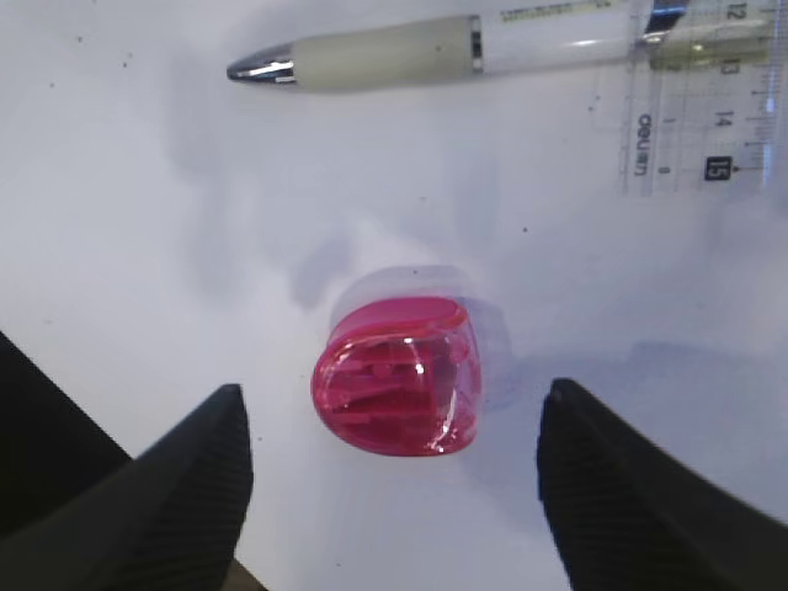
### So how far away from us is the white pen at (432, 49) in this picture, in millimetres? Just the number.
127

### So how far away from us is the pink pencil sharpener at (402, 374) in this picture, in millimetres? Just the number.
143

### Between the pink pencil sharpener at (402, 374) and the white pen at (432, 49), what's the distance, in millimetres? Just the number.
73

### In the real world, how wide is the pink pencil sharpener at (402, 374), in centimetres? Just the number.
4.1

